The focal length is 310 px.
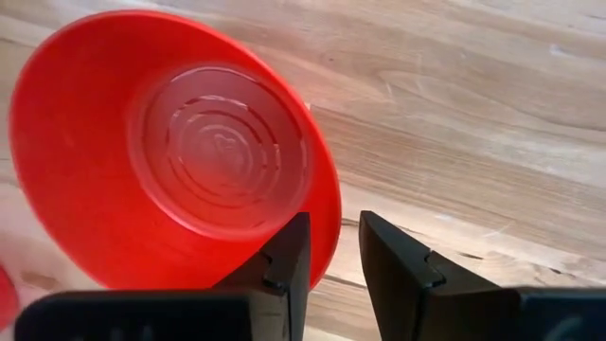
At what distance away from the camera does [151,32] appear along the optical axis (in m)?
0.100

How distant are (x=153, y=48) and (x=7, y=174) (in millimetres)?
151

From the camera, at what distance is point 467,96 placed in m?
0.123

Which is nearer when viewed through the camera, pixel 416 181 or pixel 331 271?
pixel 416 181

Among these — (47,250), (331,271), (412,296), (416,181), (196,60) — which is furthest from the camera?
(47,250)

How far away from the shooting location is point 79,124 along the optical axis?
12.0 cm

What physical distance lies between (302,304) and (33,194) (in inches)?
4.52

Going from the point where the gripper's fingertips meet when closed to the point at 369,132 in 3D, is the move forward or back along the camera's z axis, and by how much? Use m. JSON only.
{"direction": "forward", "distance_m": 0.027}

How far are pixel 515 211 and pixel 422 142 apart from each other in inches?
2.21

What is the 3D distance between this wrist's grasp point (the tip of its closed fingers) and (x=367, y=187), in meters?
0.044

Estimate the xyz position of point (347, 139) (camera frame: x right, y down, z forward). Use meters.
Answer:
(0.019, -0.014, 0.140)

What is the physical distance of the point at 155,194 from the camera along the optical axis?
14.9cm

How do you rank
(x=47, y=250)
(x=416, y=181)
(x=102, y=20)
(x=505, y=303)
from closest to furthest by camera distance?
(x=505, y=303) → (x=102, y=20) → (x=416, y=181) → (x=47, y=250)

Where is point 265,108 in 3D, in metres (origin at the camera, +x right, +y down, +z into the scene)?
(-0.017, -0.026, 0.126)

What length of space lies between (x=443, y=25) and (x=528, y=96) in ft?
0.145

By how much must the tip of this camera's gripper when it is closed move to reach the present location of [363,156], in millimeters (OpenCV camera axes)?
(15, -25, 32)

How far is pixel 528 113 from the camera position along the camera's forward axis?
0.399ft

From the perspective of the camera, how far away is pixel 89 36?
0.313ft

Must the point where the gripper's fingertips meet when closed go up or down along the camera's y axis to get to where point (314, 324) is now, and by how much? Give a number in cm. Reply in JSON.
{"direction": "down", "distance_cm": 7.7}

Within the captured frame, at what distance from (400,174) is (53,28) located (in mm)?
177

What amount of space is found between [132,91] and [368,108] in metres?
0.098

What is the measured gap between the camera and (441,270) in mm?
64

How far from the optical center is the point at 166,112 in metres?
0.133

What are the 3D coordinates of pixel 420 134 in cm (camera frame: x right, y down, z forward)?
(5.0, -1.6, 13.3)

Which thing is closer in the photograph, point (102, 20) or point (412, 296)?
point (412, 296)

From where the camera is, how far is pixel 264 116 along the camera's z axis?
0.127 m
